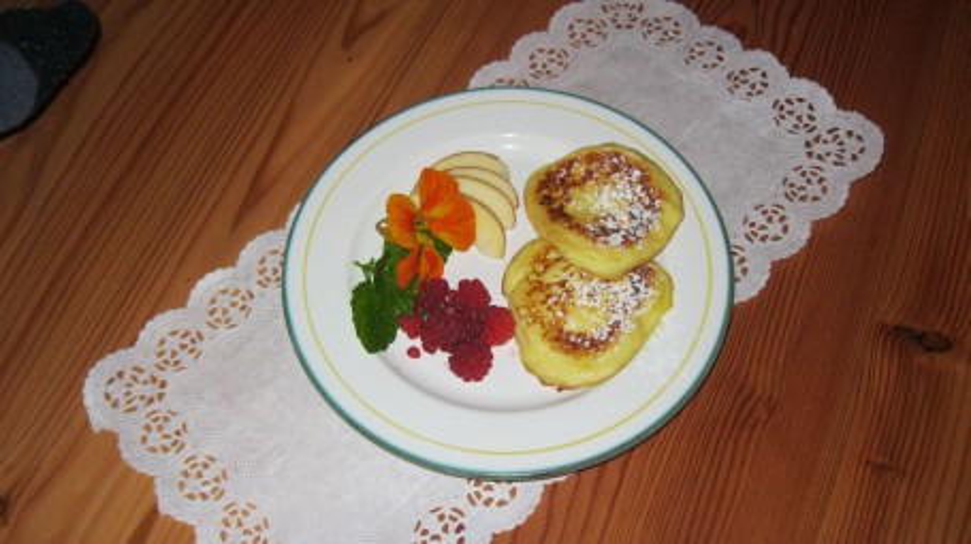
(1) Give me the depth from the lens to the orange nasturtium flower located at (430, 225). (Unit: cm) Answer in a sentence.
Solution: The orange nasturtium flower located at (430, 225) has a depth from the camera of 67.5 cm.
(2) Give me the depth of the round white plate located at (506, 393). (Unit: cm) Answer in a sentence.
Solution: The round white plate located at (506, 393) has a depth from the camera of 63.9 cm.
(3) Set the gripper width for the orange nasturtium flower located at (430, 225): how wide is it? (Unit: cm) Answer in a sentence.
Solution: A gripper closing on the orange nasturtium flower located at (430, 225) needs an opening of about 5.4 cm.
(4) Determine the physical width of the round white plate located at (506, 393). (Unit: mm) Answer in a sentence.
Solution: Measured across, the round white plate located at (506, 393) comes to 246 mm.
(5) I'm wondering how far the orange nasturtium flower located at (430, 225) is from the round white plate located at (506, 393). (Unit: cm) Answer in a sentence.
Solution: Measured point to point, the round white plate located at (506, 393) and the orange nasturtium flower located at (430, 225) are 11.2 cm apart.
